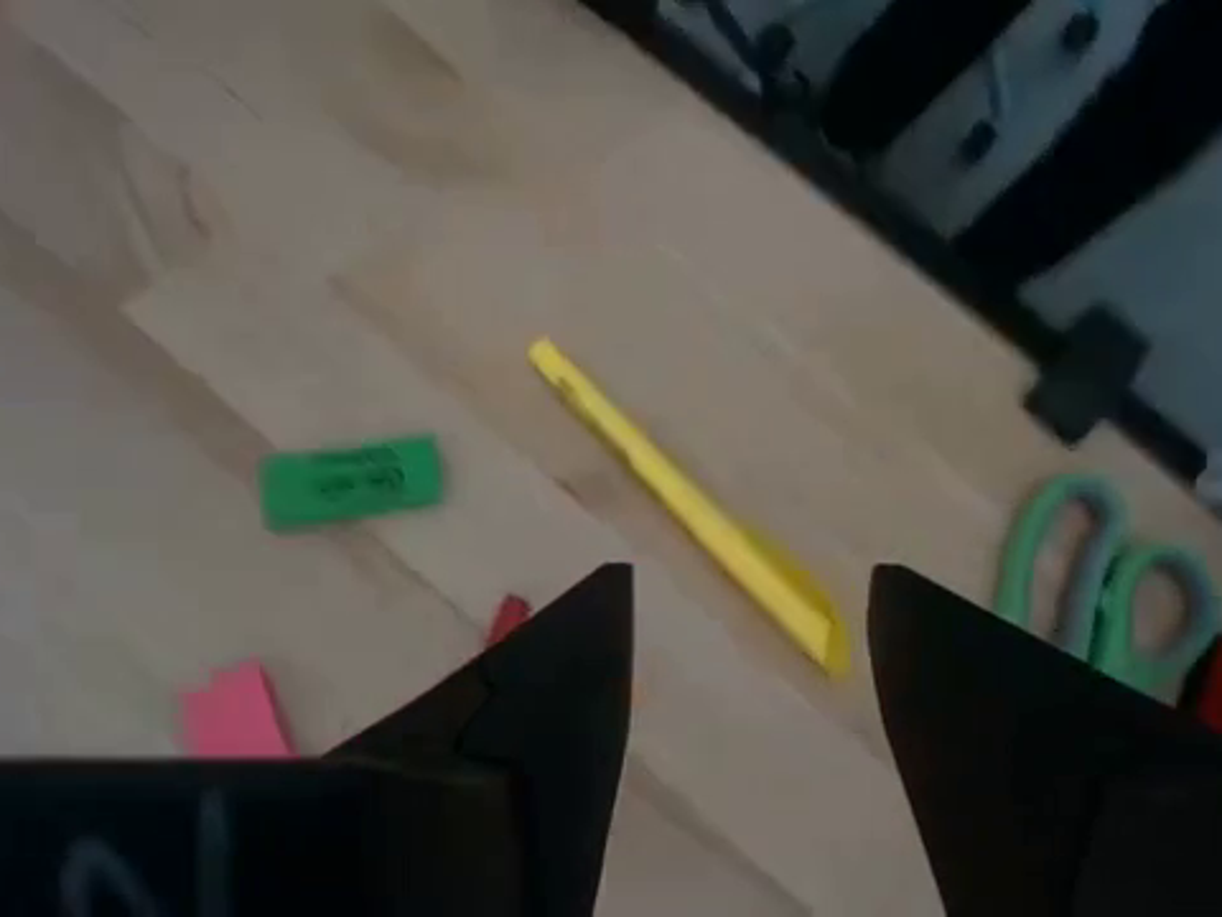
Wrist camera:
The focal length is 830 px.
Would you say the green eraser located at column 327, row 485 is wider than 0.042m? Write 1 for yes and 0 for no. 0
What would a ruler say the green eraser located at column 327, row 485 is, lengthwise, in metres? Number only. 0.050
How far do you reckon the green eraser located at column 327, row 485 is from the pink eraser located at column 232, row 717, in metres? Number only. 0.065
